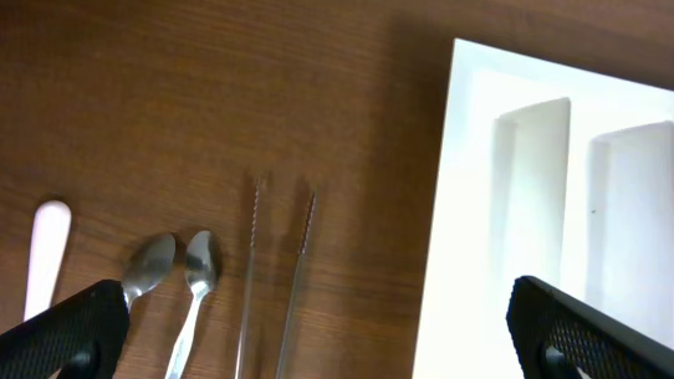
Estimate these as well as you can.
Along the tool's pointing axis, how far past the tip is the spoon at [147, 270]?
around 5.3 in
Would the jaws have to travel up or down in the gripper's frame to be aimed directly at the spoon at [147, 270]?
down
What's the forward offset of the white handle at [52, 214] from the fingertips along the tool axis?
around 6.1 in
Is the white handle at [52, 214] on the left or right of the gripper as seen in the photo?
left
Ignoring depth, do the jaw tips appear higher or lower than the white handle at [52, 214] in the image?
lower
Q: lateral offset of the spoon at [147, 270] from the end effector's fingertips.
left: 4.5 in
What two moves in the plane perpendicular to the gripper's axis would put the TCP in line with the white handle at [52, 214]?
left: 7.1 in, down: 3.2 in
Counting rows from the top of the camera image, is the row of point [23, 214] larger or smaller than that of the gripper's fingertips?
smaller
